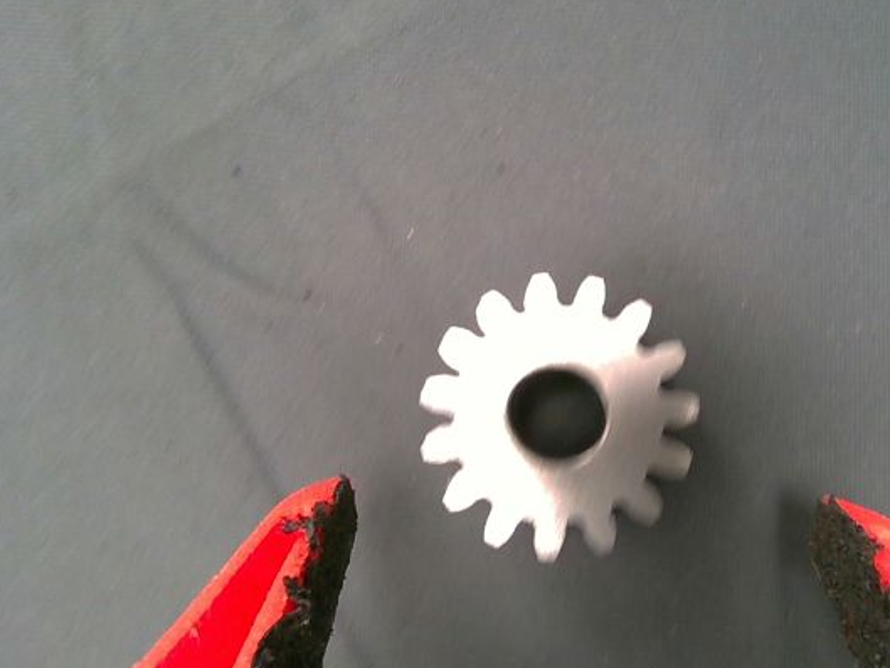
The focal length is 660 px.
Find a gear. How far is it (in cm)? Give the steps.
Position in the image: (567, 339)
Edges: (559, 300), (559, 551)
Size in pixels = 551 - 300 = 251 px
Actual size ≈ 3.6 cm
Distance from the camera = focal length · actual size / size in pixels = 660 · 3.6 / 251 = 9.5 cm
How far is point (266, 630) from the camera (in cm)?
6.7
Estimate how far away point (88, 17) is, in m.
0.130
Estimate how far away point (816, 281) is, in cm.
11.8
